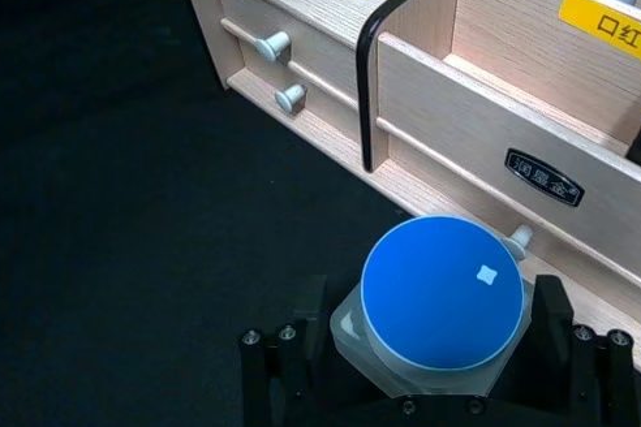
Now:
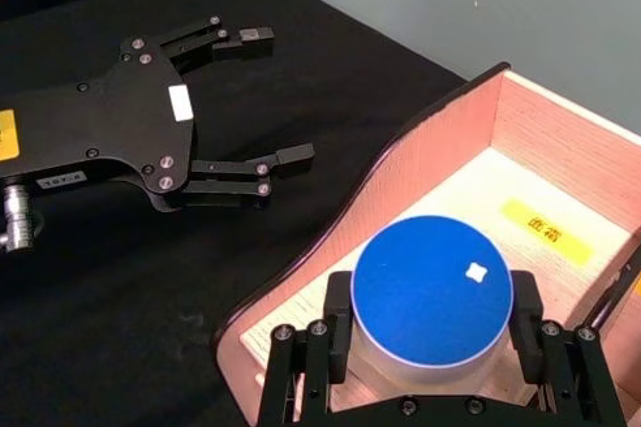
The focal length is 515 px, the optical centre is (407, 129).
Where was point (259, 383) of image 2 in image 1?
[224, 26]
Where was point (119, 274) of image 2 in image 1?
[85, 7]
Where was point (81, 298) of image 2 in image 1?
[51, 24]
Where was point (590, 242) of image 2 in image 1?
out of view
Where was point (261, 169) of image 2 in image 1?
out of view
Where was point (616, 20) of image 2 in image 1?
out of view
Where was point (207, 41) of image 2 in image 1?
out of view
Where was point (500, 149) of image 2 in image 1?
out of view
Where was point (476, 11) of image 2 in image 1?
out of view
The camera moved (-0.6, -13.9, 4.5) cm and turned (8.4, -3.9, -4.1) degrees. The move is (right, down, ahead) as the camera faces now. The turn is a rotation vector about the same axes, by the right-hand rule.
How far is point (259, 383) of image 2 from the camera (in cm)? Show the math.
In image 1: (224, 26)
Lens distortion: small
Corrected for the turn = (224, 26) rotated by (-8.4, 3.9, 4.1) degrees = (271, 93)
Disparity in y = 93 - 383 = -290 px
Pixels from centre = 93 - 129 = -36 px
Depth = (focal length × move down - pixels from centre × move ahead) / disparity = (515 × (-13.9) - (-36) × 4.5) / (-290) = (-7158.5 - (-162)) / (-290) = -6996.5 / (-290) = 24.1 cm
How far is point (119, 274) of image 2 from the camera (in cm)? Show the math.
In image 1: (85, 7)
Lens distortion: small
Corrected for the turn = (85, 7) rotated by (-8.4, 3.9, 4.1) degrees = (145, 68)
Disparity in y = 68 - 274 = -206 px
Pixels from centre = 68 - 129 = -61 px
Depth = (focal length × move down - pixels from centre × move ahead) / disparity = (515 × (-13.9) - (-61) × 4.5) / (-206) = (-7158.5 - (-274.5)) / (-206) = -6884 / (-206) = 33.4 cm
